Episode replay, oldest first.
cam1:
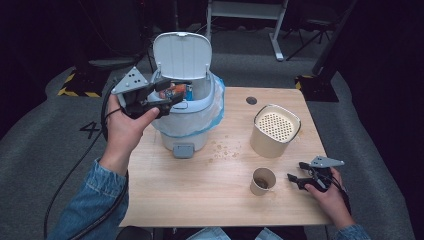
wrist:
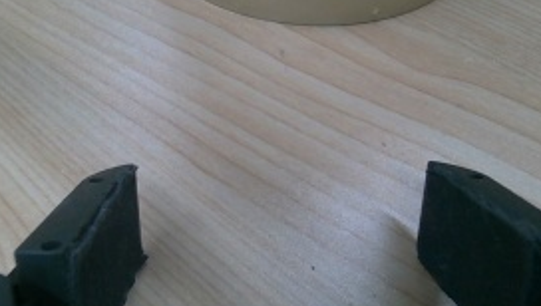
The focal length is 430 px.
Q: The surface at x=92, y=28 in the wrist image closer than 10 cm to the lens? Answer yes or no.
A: no
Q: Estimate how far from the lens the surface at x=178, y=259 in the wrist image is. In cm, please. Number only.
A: 10.3
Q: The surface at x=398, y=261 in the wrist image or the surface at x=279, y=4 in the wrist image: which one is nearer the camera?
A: surface at x=398, y=261 in the wrist image
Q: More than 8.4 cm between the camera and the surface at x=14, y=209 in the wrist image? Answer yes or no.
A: yes
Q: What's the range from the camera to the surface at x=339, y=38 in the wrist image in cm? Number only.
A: 14.4
